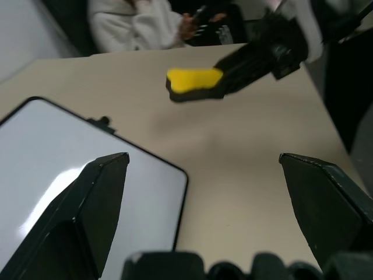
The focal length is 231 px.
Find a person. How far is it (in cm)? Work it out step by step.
Position in the image: (140, 24)
Opposite edges: (90, 26), (189, 26)
Size in pixels = 189 - 90 = 99 px
Physical size ≈ 36.3 cm
Depth = focal length · physical size / size in pixels = 231 · 36.3 / 99 = 84.7 cm
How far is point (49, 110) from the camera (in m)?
0.253
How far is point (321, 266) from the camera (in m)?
0.074
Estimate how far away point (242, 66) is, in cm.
23.1
